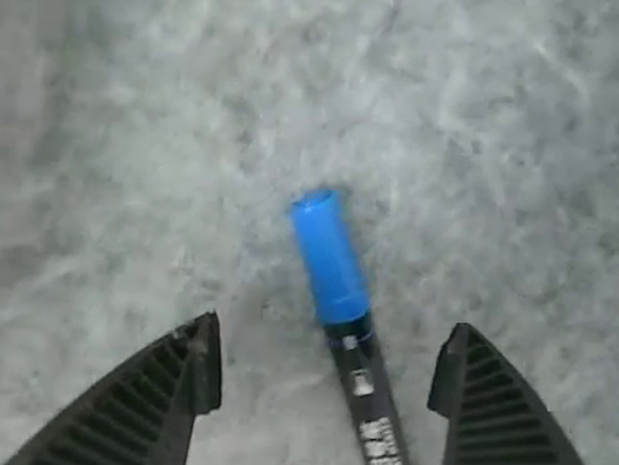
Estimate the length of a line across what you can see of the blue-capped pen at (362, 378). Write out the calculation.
True span ≈ 1.0 cm
Edges: (340, 384), (385, 372)
Apparent span = √((385 − 340)² + (384 − 372)²) = 47 px
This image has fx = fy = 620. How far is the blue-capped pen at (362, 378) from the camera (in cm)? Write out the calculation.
Distance = focal length × true span ÷ apparent span = 620 × 1.0 ÷ 47 = 13.2 cm
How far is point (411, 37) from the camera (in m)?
0.122
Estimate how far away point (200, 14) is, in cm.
11.7
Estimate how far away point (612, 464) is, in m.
0.154
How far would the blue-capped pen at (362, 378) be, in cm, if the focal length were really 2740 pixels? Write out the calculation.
Distance = focal length × true span ÷ apparent span = 2740 × 1.0 ÷ 47 = 58.3 cm
